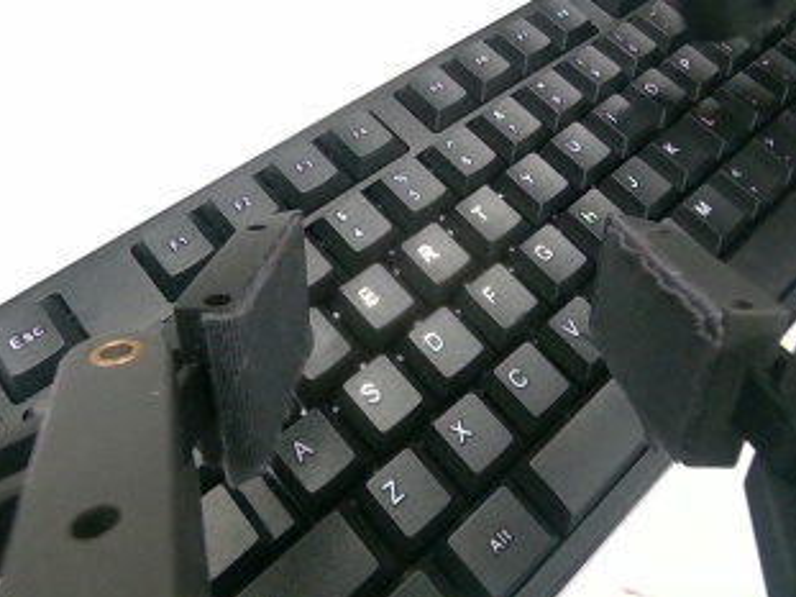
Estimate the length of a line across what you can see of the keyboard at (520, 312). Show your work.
Real span ≈ 12.9 cm
Opposite edges: (389, 86), (631, 502)
Span in the image = √((631 − 389)² + (502 − 86)²) = 481 px
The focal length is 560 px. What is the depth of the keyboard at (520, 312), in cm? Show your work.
Depth = focal length × real span / span in the image = 560 × 12.9 / 481 = 15.0 cm
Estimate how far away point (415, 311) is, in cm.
13.3
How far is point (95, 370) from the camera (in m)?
0.07
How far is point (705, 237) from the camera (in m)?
0.15
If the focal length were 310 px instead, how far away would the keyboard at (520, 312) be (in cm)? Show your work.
Depth = focal length × real span / span in the image = 310 × 12.9 / 481 = 8.3 cm
